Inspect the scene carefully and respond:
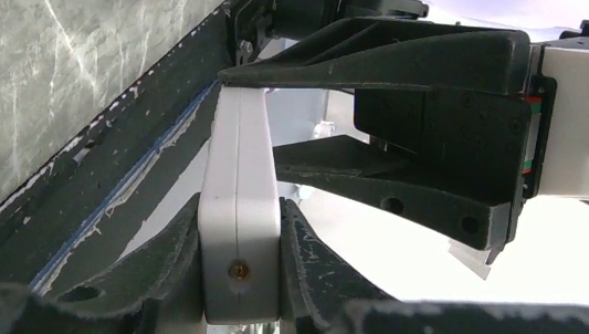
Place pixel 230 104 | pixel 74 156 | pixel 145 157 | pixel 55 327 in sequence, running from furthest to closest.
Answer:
pixel 145 157 → pixel 74 156 → pixel 230 104 → pixel 55 327

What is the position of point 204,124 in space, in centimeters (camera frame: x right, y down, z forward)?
(-8.3, -3.9, 43.6)

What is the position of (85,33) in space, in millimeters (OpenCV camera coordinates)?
(-118, -75, 259)

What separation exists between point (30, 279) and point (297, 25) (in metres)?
0.338

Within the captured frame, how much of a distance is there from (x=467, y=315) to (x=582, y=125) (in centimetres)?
17.4

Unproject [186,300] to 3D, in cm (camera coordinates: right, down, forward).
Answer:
(-1.7, 2.0, 7.2)

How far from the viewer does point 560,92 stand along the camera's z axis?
0.589 feet

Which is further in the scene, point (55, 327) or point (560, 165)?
point (560, 165)

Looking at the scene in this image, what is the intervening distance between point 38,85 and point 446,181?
20.6 centimetres

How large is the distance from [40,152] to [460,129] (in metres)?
0.215

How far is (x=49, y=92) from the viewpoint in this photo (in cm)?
24.6

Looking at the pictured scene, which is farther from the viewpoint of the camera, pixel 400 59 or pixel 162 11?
pixel 162 11

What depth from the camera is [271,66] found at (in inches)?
8.33

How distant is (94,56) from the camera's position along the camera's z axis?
0.890ft

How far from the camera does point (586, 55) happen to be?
0.173 m

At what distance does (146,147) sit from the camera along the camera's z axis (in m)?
0.355

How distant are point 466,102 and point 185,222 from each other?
136mm

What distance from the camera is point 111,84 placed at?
0.965 ft

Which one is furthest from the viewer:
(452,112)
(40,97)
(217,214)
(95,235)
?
(95,235)

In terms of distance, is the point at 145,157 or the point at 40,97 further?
the point at 145,157

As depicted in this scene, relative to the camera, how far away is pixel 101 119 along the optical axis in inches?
11.58

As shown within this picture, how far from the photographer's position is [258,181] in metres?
0.124

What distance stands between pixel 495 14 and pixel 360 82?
0.611 m
